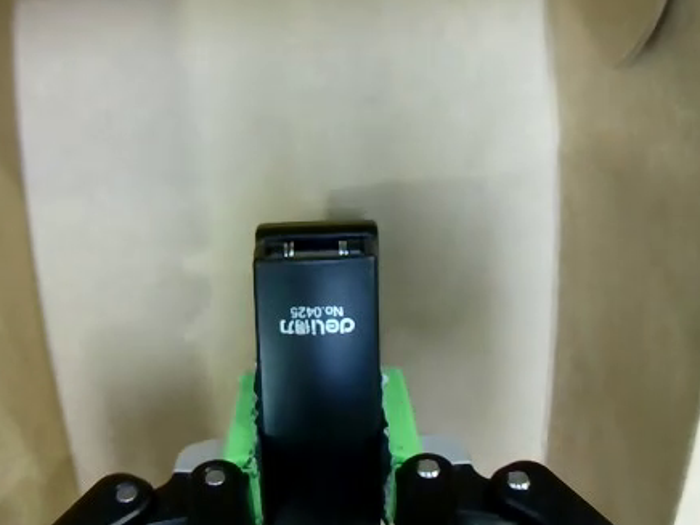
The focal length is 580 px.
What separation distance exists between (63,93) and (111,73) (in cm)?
1.8

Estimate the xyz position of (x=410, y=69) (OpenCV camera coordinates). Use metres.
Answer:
(0.020, -0.061, 0.179)

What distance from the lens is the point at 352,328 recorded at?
11.8 centimetres

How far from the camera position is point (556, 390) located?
0.664 ft

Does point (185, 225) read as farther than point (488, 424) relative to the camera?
No

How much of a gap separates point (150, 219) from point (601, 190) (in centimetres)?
14.1

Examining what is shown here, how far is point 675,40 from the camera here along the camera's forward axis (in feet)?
0.380

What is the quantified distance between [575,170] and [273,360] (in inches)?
4.67

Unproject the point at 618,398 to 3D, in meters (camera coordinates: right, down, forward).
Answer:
(0.080, 0.041, 0.159)

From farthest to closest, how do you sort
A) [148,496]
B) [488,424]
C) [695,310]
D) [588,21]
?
[488,424], [588,21], [695,310], [148,496]

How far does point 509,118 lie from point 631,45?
5.6 cm

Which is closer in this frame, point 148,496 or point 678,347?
point 148,496

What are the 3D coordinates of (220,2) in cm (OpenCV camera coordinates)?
(-4.0, -8.2, 16.9)

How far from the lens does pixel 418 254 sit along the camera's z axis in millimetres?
191

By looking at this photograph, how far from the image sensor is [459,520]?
0.328ft

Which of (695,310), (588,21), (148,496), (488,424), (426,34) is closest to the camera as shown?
(148,496)

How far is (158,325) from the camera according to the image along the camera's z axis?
0.188 metres

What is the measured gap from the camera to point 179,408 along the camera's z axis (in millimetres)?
194

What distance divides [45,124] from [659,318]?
19.4 cm

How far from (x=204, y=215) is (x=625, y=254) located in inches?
5.04

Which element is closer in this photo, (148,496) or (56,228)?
(148,496)

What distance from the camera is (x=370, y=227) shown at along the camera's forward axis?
127mm

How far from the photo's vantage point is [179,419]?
0.639 feet
